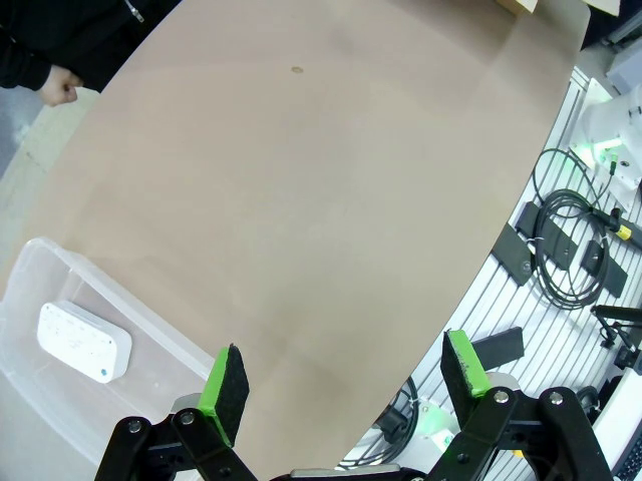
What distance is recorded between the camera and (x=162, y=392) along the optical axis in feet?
1.427

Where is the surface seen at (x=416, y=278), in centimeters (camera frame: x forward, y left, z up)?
(45.7, -12.4, -4.3)

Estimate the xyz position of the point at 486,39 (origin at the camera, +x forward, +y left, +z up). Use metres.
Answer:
(0.477, -0.266, 0.331)

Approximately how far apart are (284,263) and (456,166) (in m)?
0.265

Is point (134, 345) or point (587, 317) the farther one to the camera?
point (587, 317)

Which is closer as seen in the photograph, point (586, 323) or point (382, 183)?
point (382, 183)

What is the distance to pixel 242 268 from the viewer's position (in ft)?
1.471

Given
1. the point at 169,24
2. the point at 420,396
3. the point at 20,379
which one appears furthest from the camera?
the point at 420,396

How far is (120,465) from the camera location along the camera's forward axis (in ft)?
0.245

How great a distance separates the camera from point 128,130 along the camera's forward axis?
449 millimetres

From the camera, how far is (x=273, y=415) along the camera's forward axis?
44.2cm

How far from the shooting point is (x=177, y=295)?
443 millimetres

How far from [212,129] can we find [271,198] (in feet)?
0.414

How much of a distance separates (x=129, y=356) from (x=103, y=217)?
19.4 cm

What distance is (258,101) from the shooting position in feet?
1.502

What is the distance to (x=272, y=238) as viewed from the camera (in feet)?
1.481

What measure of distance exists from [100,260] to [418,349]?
1.472 feet

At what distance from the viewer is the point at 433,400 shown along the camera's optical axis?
23.49 inches

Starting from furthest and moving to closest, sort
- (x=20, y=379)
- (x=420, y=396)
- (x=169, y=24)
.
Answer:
(x=420, y=396) > (x=169, y=24) > (x=20, y=379)

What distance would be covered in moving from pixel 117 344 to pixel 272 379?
20.3 centimetres

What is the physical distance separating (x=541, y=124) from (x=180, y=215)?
549 mm

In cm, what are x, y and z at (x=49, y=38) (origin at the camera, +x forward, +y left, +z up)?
(40.0, 44.3, 33.8)

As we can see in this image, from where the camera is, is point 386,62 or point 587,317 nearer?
point 386,62
